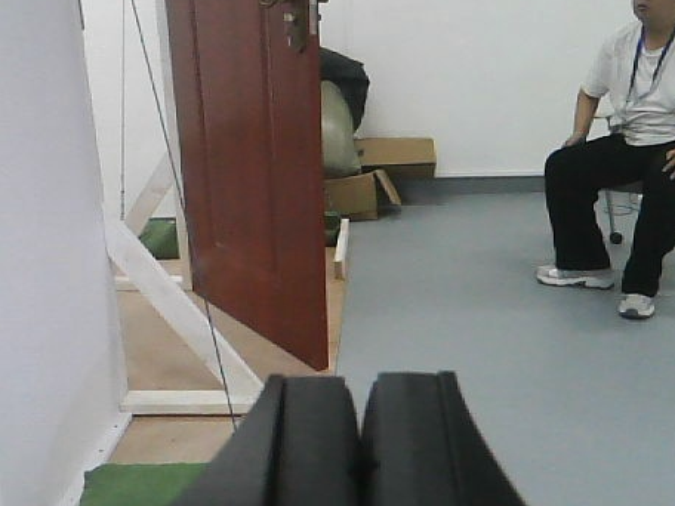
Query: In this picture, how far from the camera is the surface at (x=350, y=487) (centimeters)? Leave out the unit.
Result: 9.3
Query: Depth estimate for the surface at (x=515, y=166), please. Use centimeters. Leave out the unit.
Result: 430.1
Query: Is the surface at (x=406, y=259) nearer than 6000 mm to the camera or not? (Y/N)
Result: Y
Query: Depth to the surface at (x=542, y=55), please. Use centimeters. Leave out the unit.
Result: 407.4
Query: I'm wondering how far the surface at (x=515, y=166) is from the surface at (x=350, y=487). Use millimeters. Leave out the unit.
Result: 4372
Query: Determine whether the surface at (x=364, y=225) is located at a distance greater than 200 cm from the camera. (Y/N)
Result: Y
